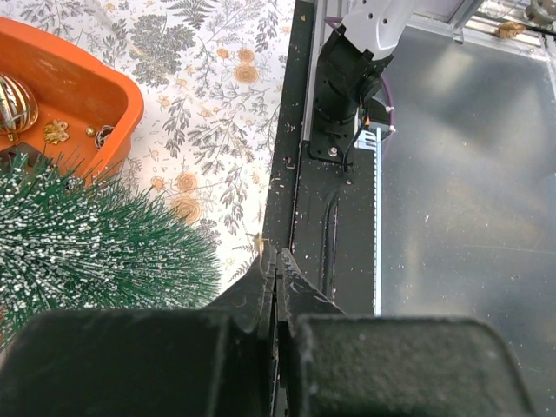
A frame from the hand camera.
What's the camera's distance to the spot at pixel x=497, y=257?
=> Somewhere near 516 millimeters.
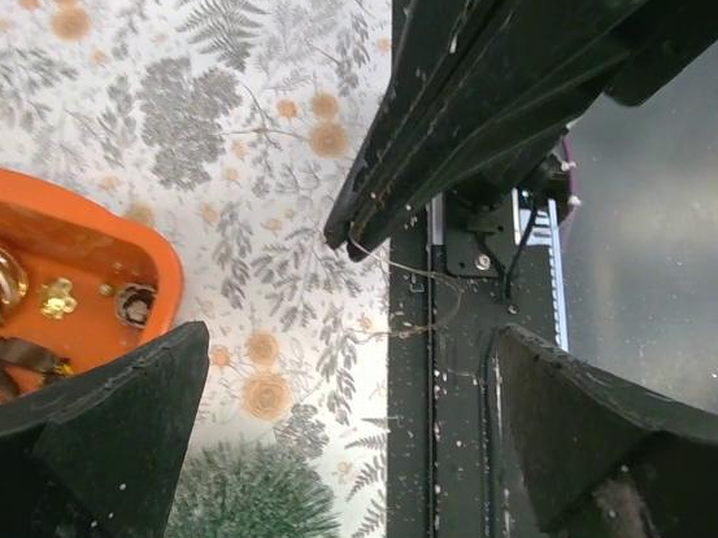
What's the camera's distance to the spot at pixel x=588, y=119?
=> Somewhere near 554 millimeters.
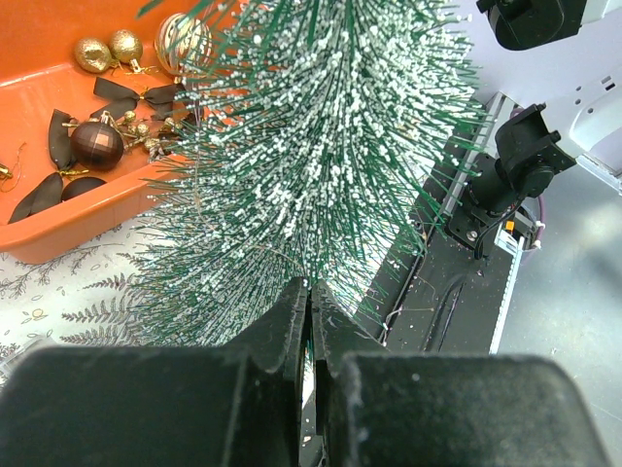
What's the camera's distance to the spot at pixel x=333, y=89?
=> Somewhere near 111 millimeters.
